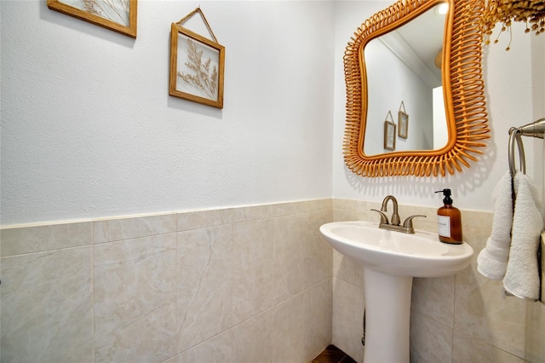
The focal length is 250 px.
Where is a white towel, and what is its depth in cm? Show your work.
Location: (499, 233)
Opposite edges: (491, 279), (508, 171)
Apparent size = √((508 - 491)² + (279 - 171)²) = 109 px
Physical size ≈ 29.1 cm
Depth = focal length · physical size / apparent size = 250 · 29.1 / 109 = 66.7 cm
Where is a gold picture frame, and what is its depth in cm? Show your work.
Location: (196, 67)
Opposite edges: (177, 23), (209, 105)
Apparent size = √((209 - 177)² + (105 - 23)²) = 88 px
Physical size ≈ 31.1 cm
Depth = focal length · physical size / apparent size = 250 · 31.1 / 88 = 88.4 cm
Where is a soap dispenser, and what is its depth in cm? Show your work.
Location: (449, 221)
Opposite edges: (444, 189), (452, 243)
Apparent size = √((452 - 444)² + (243 - 189)²) = 55 px
Physical size ≈ 19.7 cm
Depth = focal length · physical size / apparent size = 250 · 19.7 / 55 = 89.5 cm
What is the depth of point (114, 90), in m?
0.74
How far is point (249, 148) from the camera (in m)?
1.03
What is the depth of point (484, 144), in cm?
90.7
